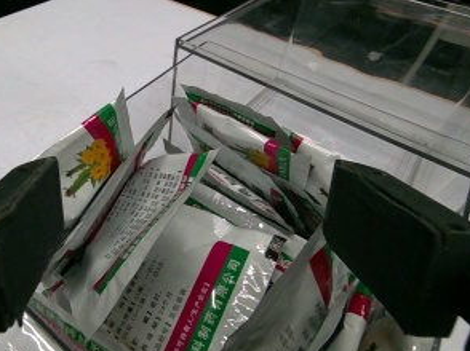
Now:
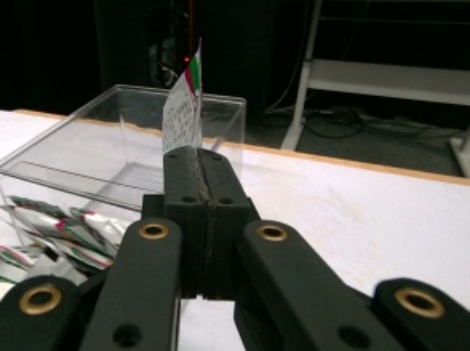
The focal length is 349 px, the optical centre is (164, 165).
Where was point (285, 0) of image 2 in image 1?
out of view
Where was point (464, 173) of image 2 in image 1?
out of view
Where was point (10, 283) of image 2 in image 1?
[210, 213]
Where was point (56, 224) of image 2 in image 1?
[265, 143]
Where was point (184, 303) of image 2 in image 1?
hidden
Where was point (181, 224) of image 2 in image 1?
on the gripper
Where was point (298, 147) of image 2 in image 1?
hidden
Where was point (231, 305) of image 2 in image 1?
hidden
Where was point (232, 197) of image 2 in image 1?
on the gripper
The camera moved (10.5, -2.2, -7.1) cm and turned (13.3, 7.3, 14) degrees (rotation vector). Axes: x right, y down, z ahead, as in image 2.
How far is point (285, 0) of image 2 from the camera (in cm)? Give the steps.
In image 1: out of view, so can't triangulate
Depth ≈ 161.4 cm
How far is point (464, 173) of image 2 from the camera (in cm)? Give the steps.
In image 1: out of view, so can't triangulate
Depth ≈ 143.2 cm
